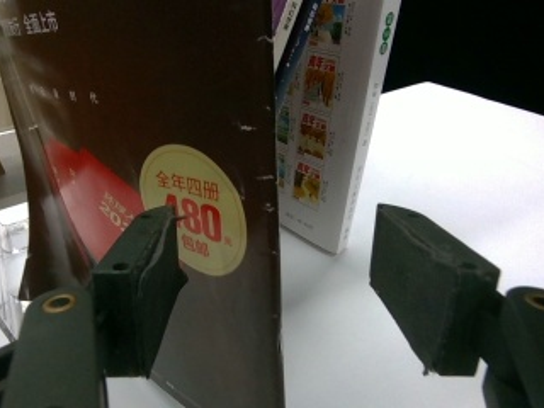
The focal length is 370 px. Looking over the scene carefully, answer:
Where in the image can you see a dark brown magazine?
[167,111]

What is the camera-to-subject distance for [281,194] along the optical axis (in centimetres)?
29.4

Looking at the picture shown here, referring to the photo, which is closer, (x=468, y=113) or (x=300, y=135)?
(x=300, y=135)

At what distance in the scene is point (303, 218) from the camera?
28.6cm

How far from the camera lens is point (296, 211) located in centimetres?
28.8

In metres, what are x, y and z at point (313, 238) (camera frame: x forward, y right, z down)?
(0.288, 0.032, 0.027)

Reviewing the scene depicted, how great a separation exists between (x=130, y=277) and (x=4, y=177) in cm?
197.7

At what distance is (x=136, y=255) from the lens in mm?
71

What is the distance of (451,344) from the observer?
0.075 metres

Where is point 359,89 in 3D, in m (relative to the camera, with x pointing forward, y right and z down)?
(0.214, 0.050, -0.066)

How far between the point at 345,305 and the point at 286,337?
4.7 cm

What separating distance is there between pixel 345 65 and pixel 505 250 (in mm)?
190

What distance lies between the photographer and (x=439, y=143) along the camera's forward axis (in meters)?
0.428

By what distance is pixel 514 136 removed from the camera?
43.9 cm

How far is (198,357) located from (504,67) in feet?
3.069

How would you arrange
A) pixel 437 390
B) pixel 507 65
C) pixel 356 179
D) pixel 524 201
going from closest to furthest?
pixel 437 390 < pixel 356 179 < pixel 524 201 < pixel 507 65

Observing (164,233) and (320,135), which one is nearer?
(164,233)

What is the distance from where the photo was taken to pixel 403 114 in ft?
1.623
